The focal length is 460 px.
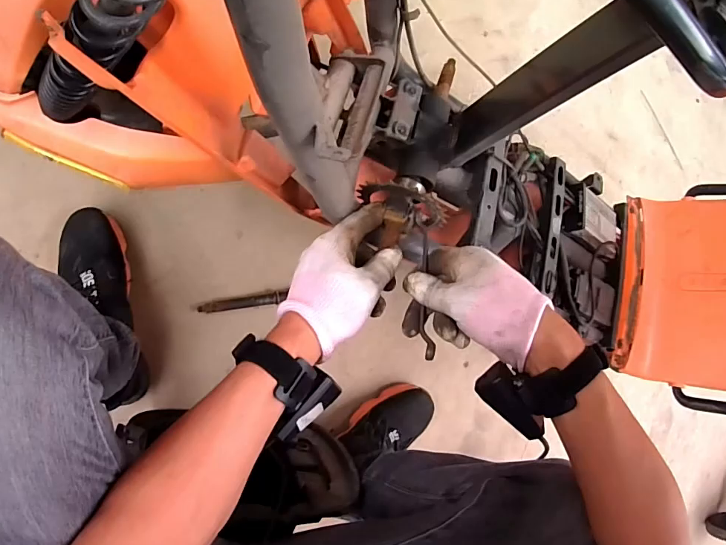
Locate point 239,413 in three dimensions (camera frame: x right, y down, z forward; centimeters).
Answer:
(-8.2, 9.4, 28.9)

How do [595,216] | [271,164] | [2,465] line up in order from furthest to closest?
[595,216], [271,164], [2,465]

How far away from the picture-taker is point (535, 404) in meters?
0.32

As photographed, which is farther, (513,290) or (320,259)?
(320,259)

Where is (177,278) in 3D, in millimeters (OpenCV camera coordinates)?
(-248, 5, 581)

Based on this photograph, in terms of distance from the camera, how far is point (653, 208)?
0.60 metres

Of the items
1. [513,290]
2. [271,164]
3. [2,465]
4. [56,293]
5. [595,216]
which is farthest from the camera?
[595,216]

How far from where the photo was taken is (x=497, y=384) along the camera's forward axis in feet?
1.12

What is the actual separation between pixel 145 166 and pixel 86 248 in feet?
0.76

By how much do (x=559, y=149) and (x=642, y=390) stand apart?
0.63 m

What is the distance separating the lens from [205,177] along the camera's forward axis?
342 millimetres

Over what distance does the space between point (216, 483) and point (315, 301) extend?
0.15m

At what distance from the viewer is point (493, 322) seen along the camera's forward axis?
1.013ft

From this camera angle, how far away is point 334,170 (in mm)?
340

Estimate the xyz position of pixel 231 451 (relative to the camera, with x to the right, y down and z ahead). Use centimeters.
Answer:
(-8.7, 11.9, 28.0)

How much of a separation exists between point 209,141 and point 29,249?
36.3cm

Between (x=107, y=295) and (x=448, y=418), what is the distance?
56.0 centimetres

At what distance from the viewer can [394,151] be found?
43.8 centimetres

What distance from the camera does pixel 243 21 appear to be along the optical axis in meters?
0.17

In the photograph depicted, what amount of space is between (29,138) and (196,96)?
16.6cm

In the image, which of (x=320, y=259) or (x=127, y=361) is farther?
(x=127, y=361)

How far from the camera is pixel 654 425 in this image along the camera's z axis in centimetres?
95.4

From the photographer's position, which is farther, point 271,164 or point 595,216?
point 595,216
